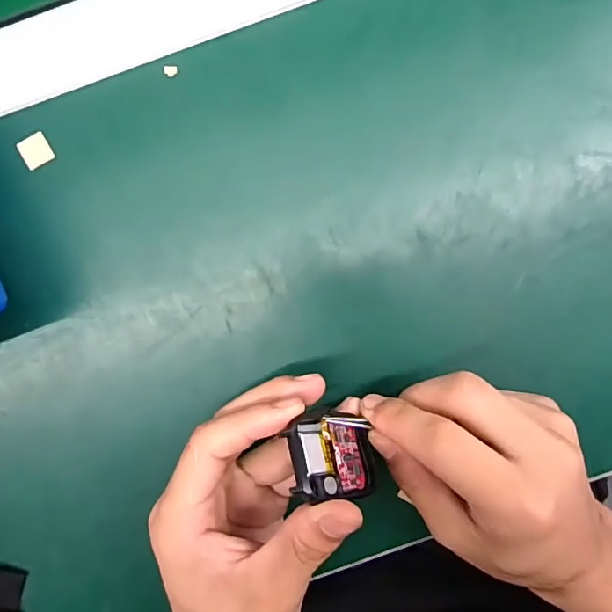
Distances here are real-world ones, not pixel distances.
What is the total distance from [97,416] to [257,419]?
121 millimetres

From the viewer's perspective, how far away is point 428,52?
271 millimetres

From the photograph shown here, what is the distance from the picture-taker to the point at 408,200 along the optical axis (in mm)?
274

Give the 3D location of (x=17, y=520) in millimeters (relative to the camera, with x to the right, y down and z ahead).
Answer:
(-164, 122, 282)

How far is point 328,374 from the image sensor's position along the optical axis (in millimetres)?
280

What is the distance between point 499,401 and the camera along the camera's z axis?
20.9 centimetres

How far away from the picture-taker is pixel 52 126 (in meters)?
0.268

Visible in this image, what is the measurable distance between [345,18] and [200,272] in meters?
0.156

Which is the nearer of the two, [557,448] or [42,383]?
[557,448]

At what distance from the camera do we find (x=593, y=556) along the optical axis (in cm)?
23.6

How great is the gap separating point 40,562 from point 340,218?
0.849 feet

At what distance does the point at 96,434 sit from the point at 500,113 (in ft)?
0.938

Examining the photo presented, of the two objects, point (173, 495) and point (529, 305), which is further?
point (529, 305)

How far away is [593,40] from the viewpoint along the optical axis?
0.268 m

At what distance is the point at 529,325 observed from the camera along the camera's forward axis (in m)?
0.277

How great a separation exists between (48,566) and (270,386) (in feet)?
0.592

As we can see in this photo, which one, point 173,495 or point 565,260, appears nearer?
point 173,495

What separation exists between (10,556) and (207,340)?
0.546 feet

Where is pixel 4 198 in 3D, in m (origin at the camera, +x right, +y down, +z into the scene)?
(-0.163, -0.058, 0.270)

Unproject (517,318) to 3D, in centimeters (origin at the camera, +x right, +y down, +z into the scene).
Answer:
(11.7, 0.7, 27.7)

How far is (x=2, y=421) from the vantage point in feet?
0.911
